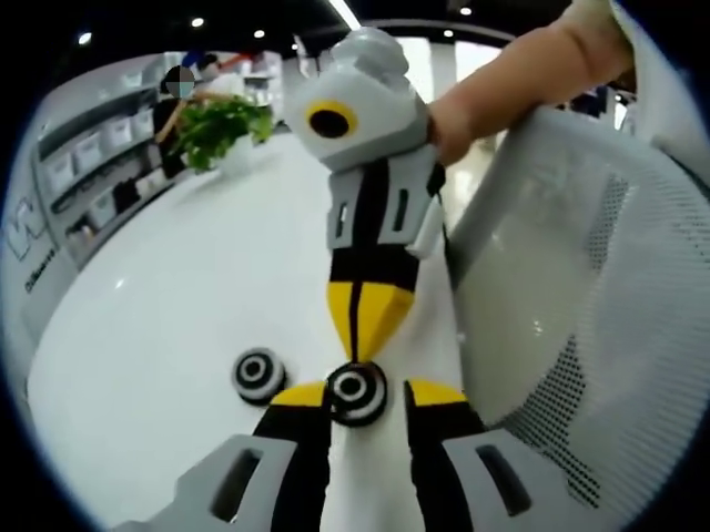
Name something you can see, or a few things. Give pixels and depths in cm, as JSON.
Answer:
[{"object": "bench", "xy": [165, 299], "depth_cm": 23.9}]

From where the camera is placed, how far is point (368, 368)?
0.14 m

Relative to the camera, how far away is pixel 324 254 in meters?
0.27

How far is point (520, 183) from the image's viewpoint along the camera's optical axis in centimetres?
18.2

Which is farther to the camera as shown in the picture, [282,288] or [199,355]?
[282,288]

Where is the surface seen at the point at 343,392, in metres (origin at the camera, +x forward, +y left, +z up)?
(0.132, 0.012, -0.075)

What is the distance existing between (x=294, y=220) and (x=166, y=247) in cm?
29.6

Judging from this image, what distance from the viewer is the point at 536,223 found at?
0.17 metres

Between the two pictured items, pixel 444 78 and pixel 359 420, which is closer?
pixel 359 420

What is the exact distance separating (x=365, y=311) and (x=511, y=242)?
16.6cm

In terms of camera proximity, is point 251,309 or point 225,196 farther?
point 225,196

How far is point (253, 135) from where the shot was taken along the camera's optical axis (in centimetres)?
65.3

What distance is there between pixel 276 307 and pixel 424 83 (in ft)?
16.48

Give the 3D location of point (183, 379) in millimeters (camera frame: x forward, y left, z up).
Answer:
(155, 166, -100)

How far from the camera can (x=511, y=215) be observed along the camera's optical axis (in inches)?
7.72

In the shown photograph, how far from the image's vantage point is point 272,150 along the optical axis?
958 mm

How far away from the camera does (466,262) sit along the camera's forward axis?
25.1 cm

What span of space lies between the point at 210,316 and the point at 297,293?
0.10m
